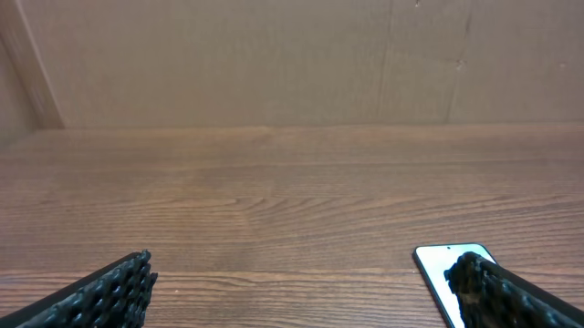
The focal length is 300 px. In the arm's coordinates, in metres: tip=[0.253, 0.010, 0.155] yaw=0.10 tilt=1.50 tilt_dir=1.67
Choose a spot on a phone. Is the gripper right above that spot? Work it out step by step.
Phone: at (436, 256)
Going straight down, the gripper lands: below the image
Gap right in the image ~ 0.148 m
Gap up in the image ~ 0.151 m
Image right, in the arm's axes = (cos(yaw), sin(yaw)) = (cos(0.10), sin(0.10)) = (0.995, 0.100)
Image up, in the arm's axes = (-sin(yaw), cos(yaw)) = (-0.100, 0.995)
Move = gap right * image right + gap up * image up = 0.148 * (0.995, 0.100) + 0.151 * (-0.100, 0.995) = (0.132, 0.165) m
New position = tip + move = (0.253, 0.010) + (0.132, 0.165) = (0.385, 0.175) m
Distance to move = sqrt(0.132**2 + 0.165**2) = 0.211 m
Lined up (within 0.02 m)? 0.211 >= 0.02, so no
